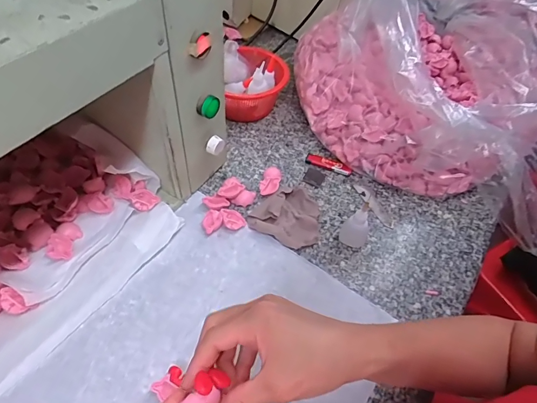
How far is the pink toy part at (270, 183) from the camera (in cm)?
57.2
